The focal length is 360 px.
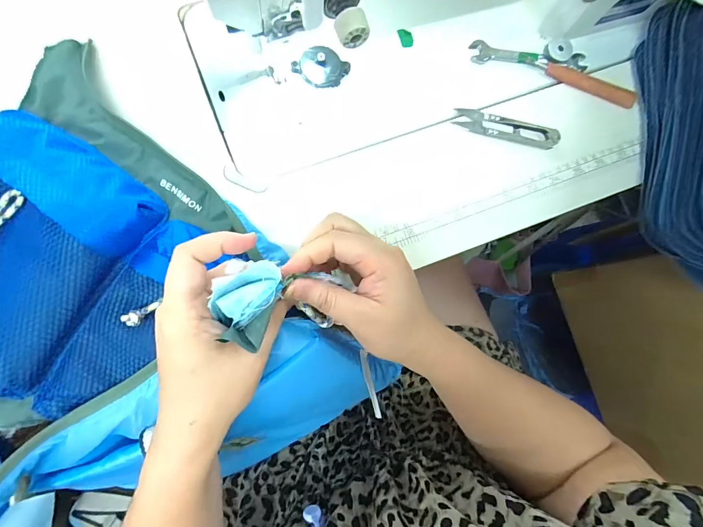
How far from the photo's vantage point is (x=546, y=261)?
787mm

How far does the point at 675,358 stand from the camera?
0.421 m

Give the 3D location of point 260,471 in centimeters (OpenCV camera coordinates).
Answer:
(-10.1, 23.2, 39.7)

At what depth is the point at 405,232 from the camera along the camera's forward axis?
316 millimetres

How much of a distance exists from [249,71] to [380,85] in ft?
0.396

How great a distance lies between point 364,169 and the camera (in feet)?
1.076

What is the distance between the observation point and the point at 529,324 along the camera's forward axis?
786mm

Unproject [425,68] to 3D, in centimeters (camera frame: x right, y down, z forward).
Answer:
(7.2, -19.0, 34.6)

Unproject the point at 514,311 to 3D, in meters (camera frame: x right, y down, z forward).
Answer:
(0.358, 0.107, 0.784)

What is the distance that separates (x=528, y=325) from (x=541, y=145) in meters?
0.547

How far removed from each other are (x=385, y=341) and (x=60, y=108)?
326mm

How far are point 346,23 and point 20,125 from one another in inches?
9.90

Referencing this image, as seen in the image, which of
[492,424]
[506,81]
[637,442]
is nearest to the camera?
[492,424]

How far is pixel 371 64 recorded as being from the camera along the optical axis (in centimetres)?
33.7

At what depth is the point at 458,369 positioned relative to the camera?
275mm

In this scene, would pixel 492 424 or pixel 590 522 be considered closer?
pixel 590 522

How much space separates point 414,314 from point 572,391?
0.716 metres

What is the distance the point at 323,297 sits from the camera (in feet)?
0.719

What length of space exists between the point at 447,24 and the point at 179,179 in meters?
0.294

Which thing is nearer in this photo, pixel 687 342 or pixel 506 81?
pixel 506 81

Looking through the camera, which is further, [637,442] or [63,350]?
[637,442]

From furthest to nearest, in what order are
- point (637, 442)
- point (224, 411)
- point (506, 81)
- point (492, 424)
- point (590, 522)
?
point (637, 442) → point (506, 81) → point (492, 424) → point (590, 522) → point (224, 411)

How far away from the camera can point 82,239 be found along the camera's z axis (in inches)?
9.68
